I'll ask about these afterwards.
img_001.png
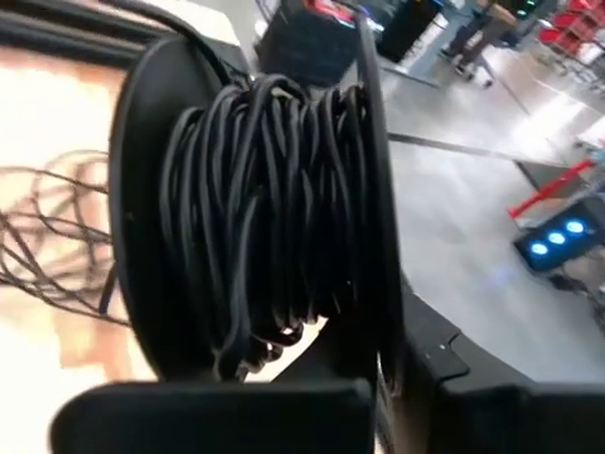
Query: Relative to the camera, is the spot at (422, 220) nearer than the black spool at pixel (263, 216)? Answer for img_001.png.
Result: No
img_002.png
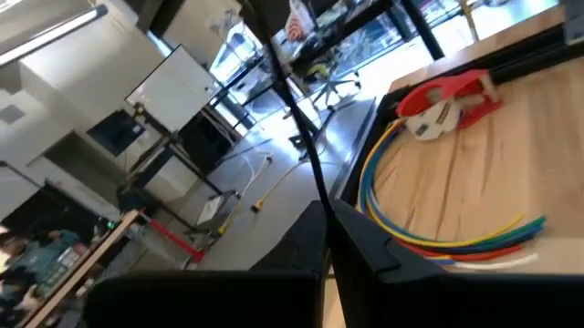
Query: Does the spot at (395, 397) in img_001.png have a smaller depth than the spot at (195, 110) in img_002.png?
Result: Yes
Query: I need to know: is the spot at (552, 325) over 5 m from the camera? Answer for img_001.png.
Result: No
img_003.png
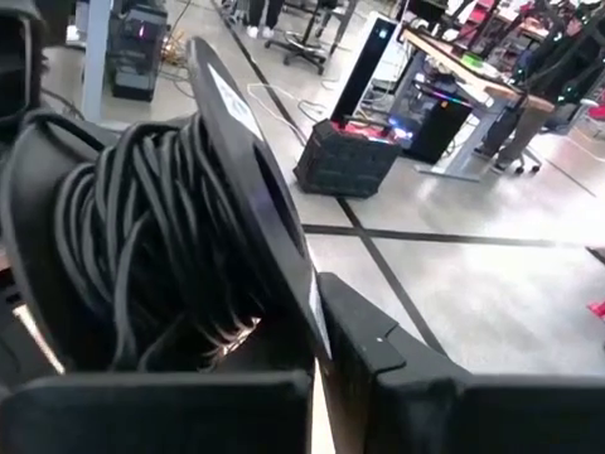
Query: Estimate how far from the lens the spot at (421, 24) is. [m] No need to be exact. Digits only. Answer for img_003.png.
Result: 3.6
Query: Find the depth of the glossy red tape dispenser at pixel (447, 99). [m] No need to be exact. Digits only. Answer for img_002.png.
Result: 0.4
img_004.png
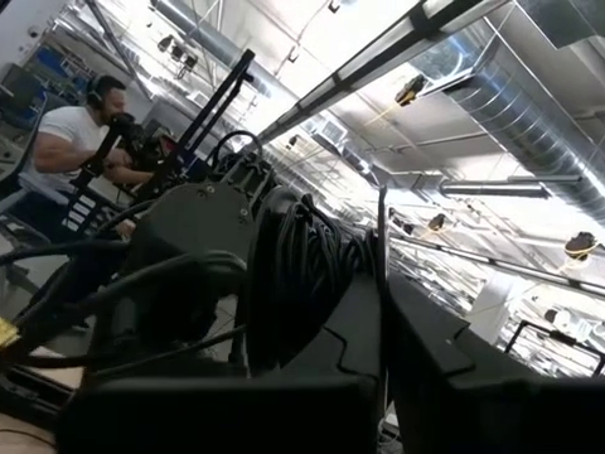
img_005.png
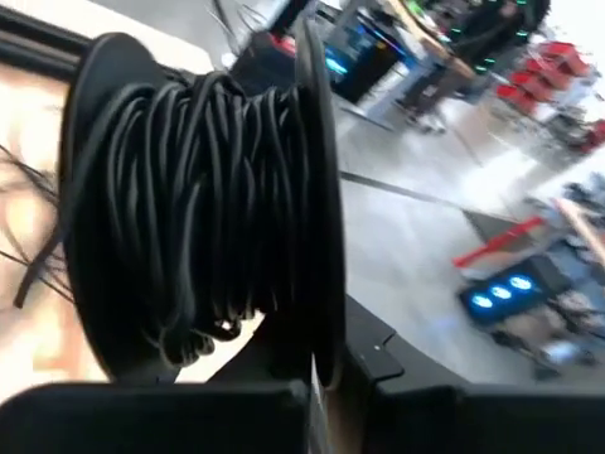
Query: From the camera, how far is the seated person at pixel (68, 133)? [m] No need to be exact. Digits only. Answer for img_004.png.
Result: 2.0
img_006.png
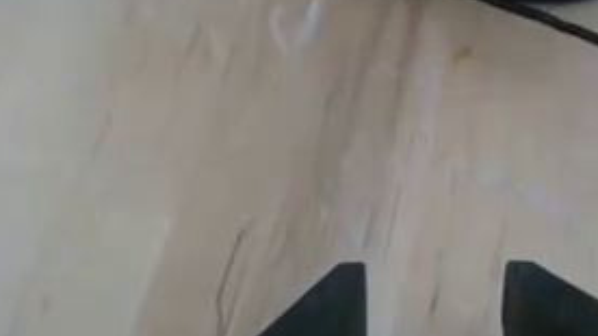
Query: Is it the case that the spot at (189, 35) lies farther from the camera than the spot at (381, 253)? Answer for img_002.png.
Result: Yes
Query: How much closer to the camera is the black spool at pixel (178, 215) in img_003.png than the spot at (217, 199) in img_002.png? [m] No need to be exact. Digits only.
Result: 3.3
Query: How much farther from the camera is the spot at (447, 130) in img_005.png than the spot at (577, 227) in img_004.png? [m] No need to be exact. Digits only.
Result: 0.8
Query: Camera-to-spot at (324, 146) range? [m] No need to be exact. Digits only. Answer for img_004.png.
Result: 5.4
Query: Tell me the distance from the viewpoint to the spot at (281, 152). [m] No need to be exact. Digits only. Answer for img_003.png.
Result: 2.6
